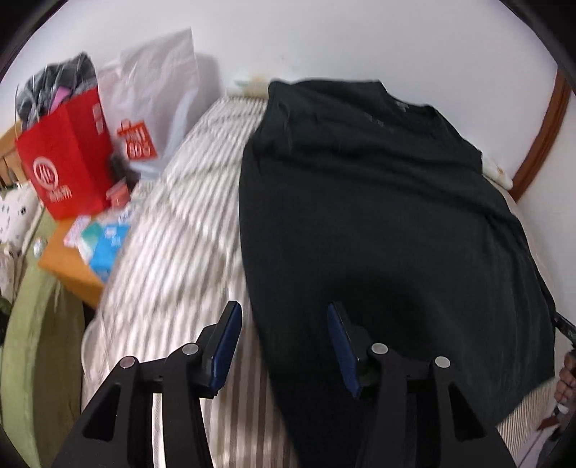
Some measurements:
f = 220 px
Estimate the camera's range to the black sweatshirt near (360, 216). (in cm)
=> 19.9 centimetres
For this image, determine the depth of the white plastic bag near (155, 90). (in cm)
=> 27.0 centimetres
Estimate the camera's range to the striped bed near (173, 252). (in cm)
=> 16.0 centimetres
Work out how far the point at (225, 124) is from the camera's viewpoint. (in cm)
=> 29.2 centimetres
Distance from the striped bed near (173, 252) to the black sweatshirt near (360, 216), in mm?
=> 167 millimetres
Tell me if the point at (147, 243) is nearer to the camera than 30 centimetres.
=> yes
